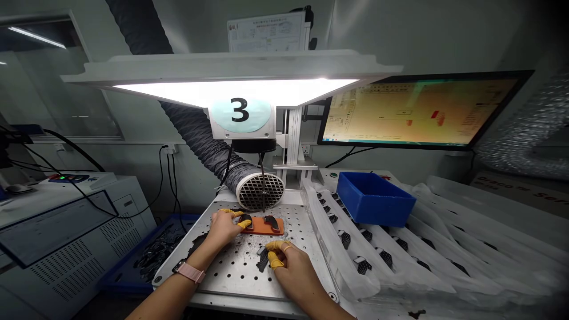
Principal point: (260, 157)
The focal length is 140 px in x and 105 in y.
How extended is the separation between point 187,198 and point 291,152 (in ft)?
4.001

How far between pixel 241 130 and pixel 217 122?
0.038 meters

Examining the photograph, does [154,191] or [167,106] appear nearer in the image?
[167,106]

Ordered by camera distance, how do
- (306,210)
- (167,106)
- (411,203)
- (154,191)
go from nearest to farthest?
(411,203) < (306,210) < (167,106) < (154,191)

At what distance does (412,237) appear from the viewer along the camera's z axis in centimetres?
30.5

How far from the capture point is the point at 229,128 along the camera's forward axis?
208mm

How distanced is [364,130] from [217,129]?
1.565 feet

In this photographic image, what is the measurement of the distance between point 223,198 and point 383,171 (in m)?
0.736

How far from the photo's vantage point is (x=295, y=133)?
0.517 metres

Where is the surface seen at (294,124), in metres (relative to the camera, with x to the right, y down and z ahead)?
(0.122, -0.159, 0.503)

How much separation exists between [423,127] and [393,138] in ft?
0.267

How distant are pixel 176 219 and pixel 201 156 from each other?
1004 mm

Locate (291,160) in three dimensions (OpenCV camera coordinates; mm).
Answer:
(125, 15, 564)

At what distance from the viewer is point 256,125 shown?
0.201m

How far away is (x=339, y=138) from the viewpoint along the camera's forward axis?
18.96 inches

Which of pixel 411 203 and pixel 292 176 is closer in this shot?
pixel 411 203

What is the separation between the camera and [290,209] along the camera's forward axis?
1.497 feet

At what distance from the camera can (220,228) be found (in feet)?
0.954

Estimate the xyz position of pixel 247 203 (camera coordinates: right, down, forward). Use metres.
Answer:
(-0.041, 0.185, 0.426)

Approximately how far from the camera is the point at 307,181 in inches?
21.96

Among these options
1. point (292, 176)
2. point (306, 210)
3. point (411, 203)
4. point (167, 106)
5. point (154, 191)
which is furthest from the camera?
point (154, 191)

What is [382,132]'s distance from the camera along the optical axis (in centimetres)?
44.9
